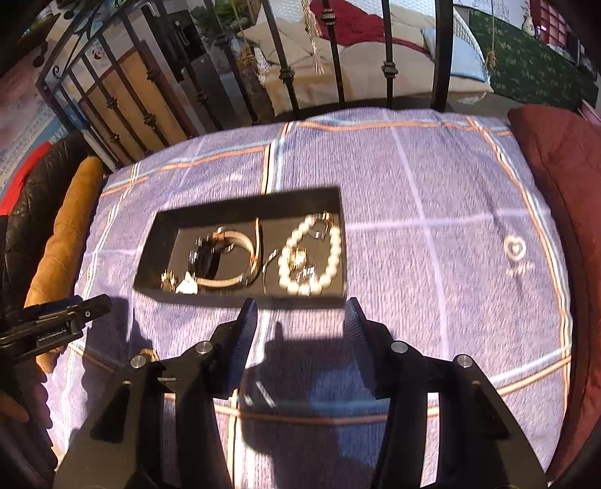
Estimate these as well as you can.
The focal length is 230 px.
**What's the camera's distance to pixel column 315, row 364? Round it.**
0.16 meters.

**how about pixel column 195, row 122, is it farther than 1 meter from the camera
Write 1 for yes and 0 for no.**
0

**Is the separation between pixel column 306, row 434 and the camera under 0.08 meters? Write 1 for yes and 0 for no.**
0

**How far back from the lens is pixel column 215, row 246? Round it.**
0.22 meters.

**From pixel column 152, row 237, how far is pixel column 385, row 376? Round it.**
0.25 meters.

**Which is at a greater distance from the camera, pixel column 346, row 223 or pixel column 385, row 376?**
Pixel column 346, row 223.

